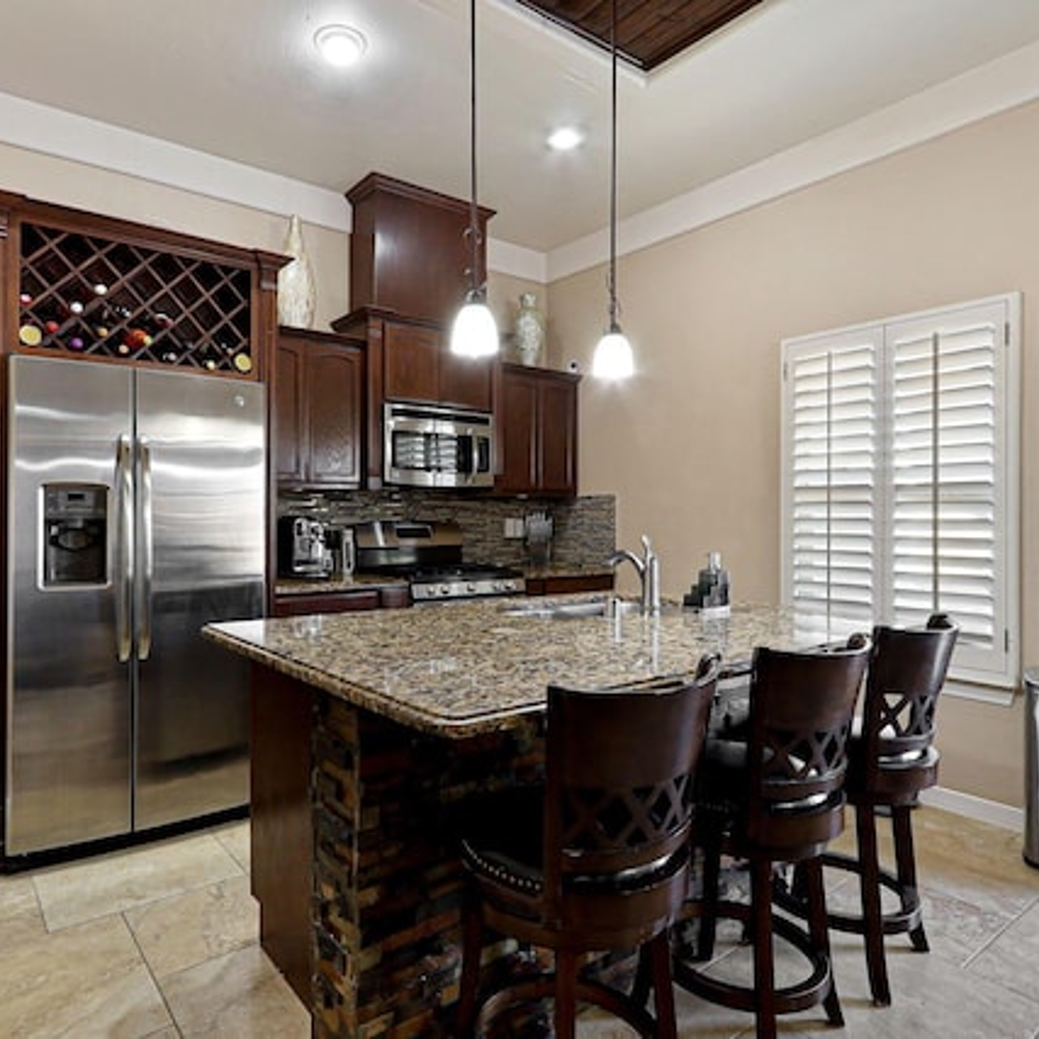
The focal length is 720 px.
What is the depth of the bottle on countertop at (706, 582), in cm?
275.8
